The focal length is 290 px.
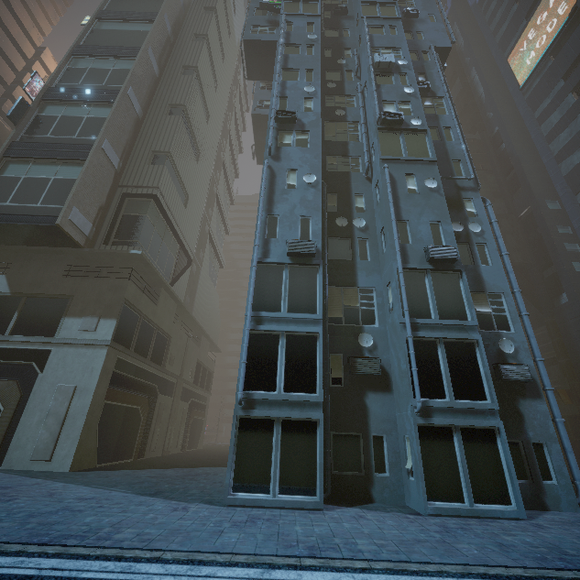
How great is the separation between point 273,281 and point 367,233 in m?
6.05

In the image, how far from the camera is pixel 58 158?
1891 centimetres

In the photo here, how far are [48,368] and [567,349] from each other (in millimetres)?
36385

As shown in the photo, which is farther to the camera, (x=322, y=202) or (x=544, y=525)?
(x=322, y=202)

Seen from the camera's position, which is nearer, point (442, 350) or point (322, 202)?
point (442, 350)

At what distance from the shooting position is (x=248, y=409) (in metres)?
9.95

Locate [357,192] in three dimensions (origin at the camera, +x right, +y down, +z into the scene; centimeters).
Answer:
(377, -538, 1629)

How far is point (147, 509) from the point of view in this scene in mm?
8011

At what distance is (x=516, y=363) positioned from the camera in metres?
11.9

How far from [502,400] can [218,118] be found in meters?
40.0

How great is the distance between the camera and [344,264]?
1426cm

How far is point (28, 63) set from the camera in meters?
41.7

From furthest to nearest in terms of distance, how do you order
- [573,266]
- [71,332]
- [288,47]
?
1. [573,266]
2. [288,47]
3. [71,332]

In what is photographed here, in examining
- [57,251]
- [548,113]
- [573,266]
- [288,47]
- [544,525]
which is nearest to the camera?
[544,525]

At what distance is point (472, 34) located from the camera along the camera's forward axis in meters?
41.1

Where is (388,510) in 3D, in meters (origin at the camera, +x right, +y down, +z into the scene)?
(3.08, 6.88, 9.07)

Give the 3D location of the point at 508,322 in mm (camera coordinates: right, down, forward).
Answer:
(9861, 1451, 13149)

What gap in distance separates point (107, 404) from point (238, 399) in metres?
11.3

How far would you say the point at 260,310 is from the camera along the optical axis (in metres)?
11.7

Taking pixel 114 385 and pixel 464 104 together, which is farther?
pixel 464 104

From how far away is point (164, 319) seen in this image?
919 inches

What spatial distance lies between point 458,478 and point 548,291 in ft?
82.4

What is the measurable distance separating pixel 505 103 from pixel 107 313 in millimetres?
45870
